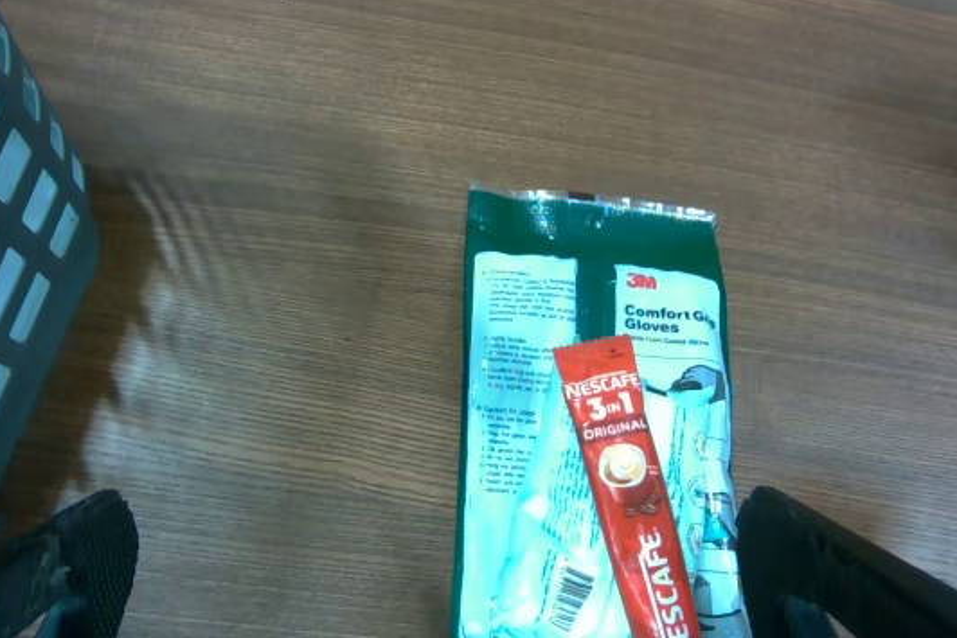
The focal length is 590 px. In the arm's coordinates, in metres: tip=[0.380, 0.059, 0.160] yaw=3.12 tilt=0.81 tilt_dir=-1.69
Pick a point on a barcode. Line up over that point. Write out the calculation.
Barcode: pixel (576, 583)
Going straight down, the gripper lands at: (400, 526)
Gap right in the picture ≈ 0.066 m
Gap up in the picture ≈ -0.021 m
Picture right, in the arm's axes = (cos(yaw), sin(yaw)) = (cos(3.12), sin(3.12)) = (-1.000, 0.022)
Picture up, in the arm's axes = (-sin(yaw), cos(yaw)) = (-0.022, -1.000)
Move = gap right × picture right + gap up × picture up = 0.066 × (-1.000, 0.022) + (-0.021) × (-0.022, -1.000) = (-0.066, 0.022) m
New position = tip + move = (0.380, 0.059) + (-0.066, 0.022) = (0.314, 0.081) m
Length of the move = √((-0.066)² + 0.022²) = 0.070 m
Lined up before the move (within 0.02 m)? 0.070 ≥ 0.02, so no
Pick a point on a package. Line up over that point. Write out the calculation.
Package: pixel (592, 268)
Going straight down, the gripper lands at: (400, 526)
Gap right in the picture ≈ 0.092 m
Gap up in the picture ≈ 0.122 m
Picture right, in the arm's axes = (cos(yaw), sin(yaw)) = (cos(3.12), sin(3.12)) = (-1.000, 0.022)
Picture up, in the arm's axes = (-sin(yaw), cos(yaw)) = (-0.022, -1.000)
Move = gap right × picture right + gap up × picture up = 0.092 × (-1.000, 0.022) + 0.122 × (-0.022, -1.000) = (-0.095, -0.120) m
New position = tip + move = (0.380, 0.059) + (-0.095, -0.120) = (0.285, -0.061) m
Length of the move = √((-0.095)² + (-0.120)²) = 0.153 m
Lined up before the move (within 0.02 m)? 0.153 ≥ 0.02, so no
